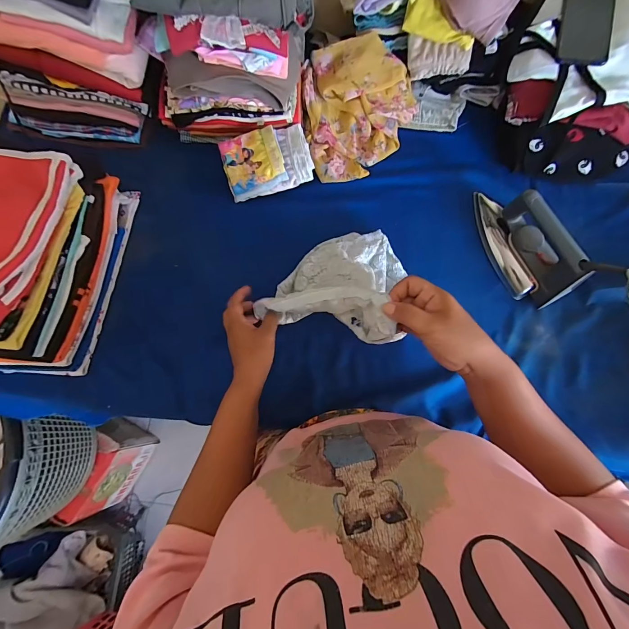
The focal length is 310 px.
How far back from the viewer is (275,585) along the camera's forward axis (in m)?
0.17

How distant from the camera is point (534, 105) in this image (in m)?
0.55

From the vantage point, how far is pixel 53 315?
1.428ft

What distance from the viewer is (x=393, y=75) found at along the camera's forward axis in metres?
0.58

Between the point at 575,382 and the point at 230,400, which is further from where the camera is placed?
the point at 575,382

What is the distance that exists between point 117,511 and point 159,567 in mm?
1166

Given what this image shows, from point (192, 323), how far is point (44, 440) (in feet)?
1.84

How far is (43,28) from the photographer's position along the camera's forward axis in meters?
0.46

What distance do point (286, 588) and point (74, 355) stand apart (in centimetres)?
46.7

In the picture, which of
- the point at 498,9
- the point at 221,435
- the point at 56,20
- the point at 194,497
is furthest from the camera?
the point at 498,9

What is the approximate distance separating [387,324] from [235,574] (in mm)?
254

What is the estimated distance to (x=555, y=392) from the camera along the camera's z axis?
489 mm

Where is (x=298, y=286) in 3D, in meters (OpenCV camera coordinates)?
(-0.025, -0.045, 0.502)

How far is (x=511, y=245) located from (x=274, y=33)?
503 mm

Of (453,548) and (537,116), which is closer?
(453,548)

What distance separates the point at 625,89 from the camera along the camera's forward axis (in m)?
0.50

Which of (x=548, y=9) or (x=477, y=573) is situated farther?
(x=548, y=9)

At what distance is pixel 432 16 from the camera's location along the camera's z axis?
1.770 feet

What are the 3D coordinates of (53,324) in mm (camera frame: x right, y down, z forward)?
(-365, 14, 436)

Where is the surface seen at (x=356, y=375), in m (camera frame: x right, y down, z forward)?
(0.066, 0.095, 0.485)

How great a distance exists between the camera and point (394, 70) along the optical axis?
22.69 inches

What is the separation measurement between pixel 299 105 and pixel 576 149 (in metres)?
0.51

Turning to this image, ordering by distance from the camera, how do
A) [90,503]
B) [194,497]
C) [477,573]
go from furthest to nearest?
[90,503], [194,497], [477,573]
